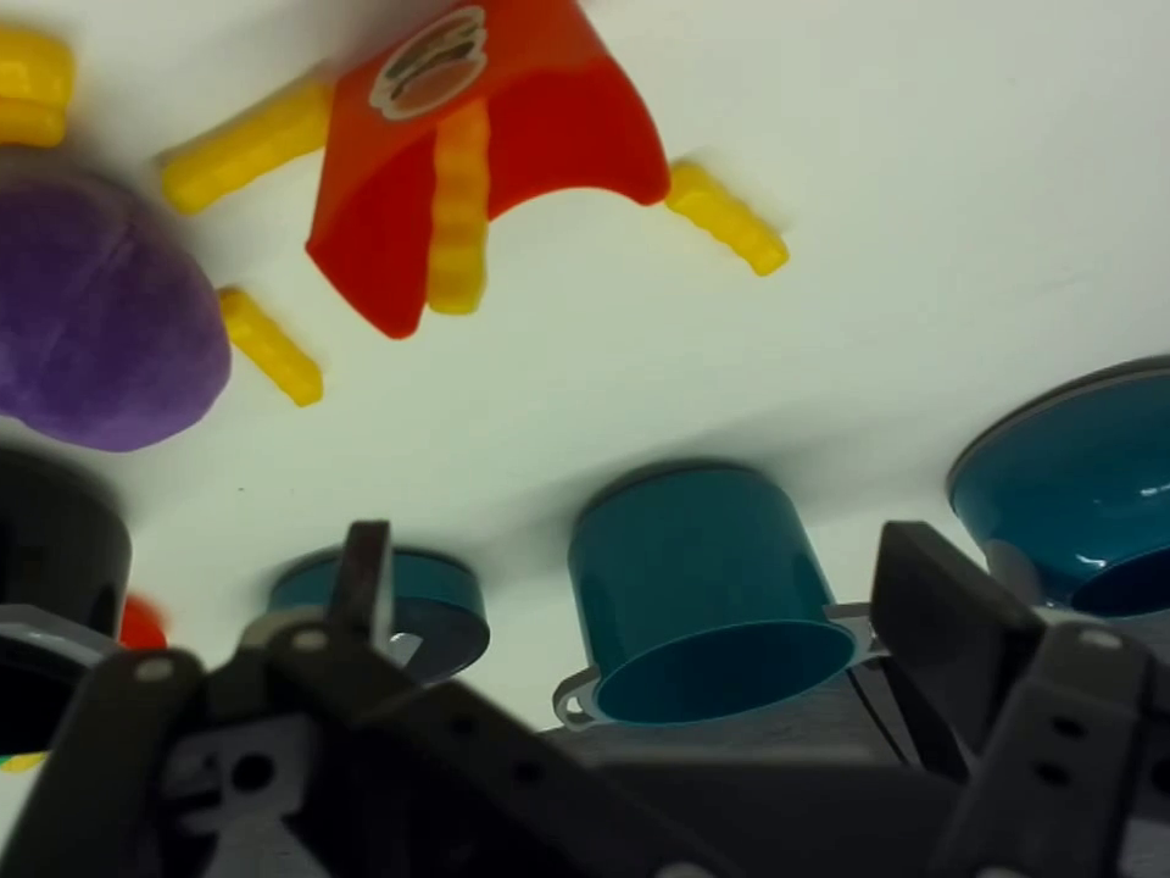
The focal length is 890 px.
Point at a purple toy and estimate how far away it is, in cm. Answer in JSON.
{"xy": [60, 306], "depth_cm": 22.4}
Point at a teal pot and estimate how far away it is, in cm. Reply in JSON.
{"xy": [700, 562], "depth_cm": 37.4}
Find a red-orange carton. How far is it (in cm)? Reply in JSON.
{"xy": [541, 135], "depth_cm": 20.4}
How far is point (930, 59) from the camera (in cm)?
25.4
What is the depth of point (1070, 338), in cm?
36.3
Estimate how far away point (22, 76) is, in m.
0.22
